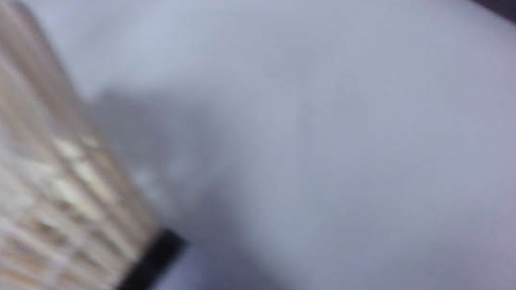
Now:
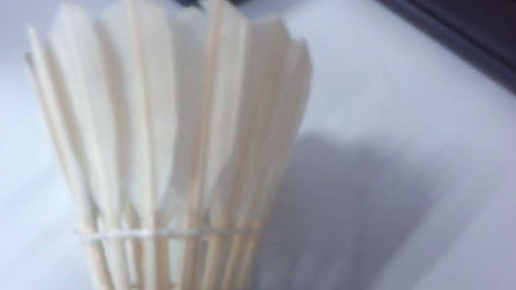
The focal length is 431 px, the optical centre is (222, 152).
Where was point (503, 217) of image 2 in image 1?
[424, 79]
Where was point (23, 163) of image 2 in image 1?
out of view
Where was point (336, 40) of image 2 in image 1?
out of view
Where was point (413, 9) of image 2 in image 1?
out of view
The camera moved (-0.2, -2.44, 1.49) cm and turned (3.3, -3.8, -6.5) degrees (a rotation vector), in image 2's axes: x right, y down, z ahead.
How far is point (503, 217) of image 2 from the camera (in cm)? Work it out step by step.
In image 1: (424, 79)
Lens distortion: small
Without the rotation = (424, 79) rotated by (-3.3, 3.8, 6.5) degrees = (464, 128)
Disparity in y = 128 - 217 = -89 px
Pixels from centre = 128 - 152 = -24 px
Depth = (focal length * move down - pixels from centre * move ahead) / disparity = (431 * (-2.44) - (-24) * 1.49) / (-89) = (-1051.64 - (-35.76)) / (-89) = -1015.88 / (-89) = 11.4 cm
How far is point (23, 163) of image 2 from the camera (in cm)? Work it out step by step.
In image 1: out of view, so can't triangulate
Estimated depth ≈ 12.9 cm
